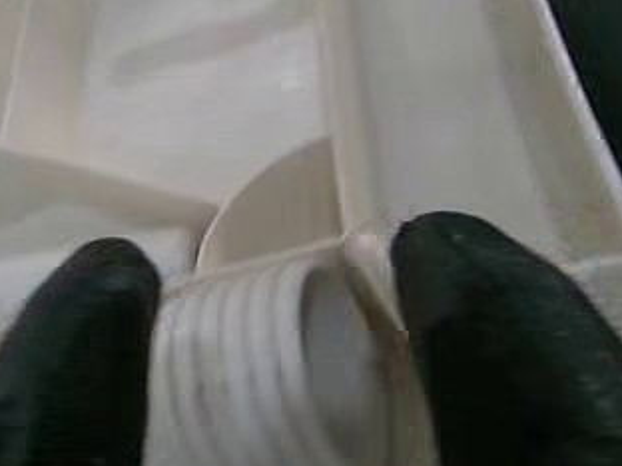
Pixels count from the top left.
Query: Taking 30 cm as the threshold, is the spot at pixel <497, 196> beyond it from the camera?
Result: No.
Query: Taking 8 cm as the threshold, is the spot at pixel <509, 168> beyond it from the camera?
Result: Yes.
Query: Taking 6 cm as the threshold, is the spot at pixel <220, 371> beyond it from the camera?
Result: Yes.
